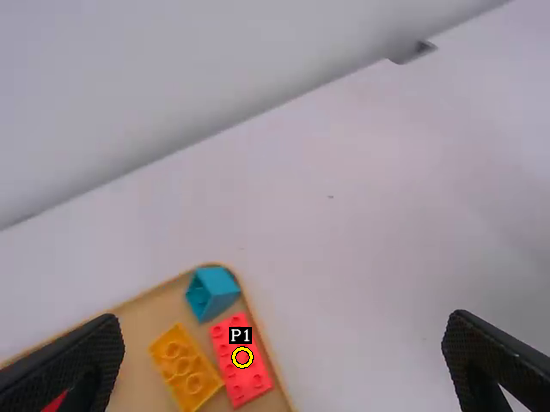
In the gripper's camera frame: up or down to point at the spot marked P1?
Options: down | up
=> down
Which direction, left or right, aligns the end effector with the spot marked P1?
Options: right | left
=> left
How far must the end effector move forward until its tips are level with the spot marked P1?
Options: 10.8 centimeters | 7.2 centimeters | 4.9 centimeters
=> 10.8 centimeters
